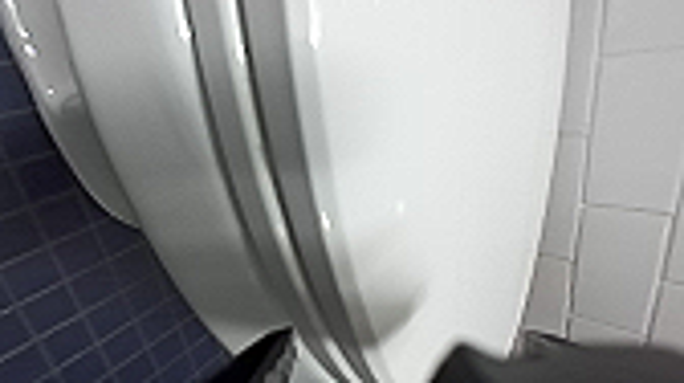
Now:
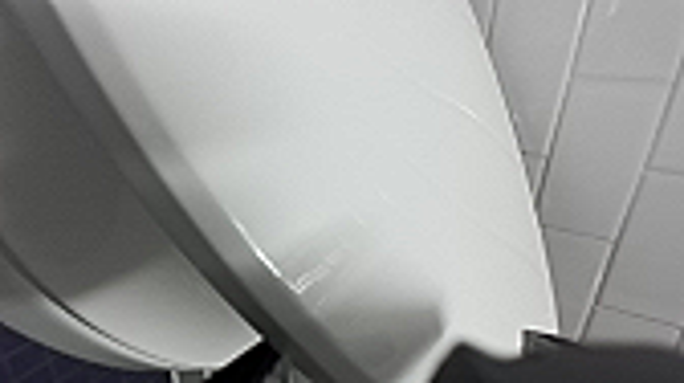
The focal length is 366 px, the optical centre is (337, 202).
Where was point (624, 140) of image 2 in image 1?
out of view
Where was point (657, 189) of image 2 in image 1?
out of view
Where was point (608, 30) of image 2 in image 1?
out of view
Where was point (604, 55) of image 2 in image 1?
out of view
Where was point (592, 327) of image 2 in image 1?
out of view
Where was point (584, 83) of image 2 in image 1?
out of view
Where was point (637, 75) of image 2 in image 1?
out of view
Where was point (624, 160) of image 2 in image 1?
out of view
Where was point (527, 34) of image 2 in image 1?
out of view
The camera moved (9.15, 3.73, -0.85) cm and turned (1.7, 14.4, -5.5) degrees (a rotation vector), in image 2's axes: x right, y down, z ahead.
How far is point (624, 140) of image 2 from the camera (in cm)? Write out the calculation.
Same point in image 1: out of view, so can't triangulate
Estimated depth ≈ 32.5 cm
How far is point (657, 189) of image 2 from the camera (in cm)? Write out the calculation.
Same point in image 1: out of view, so can't triangulate
Estimated depth ≈ 32.5 cm
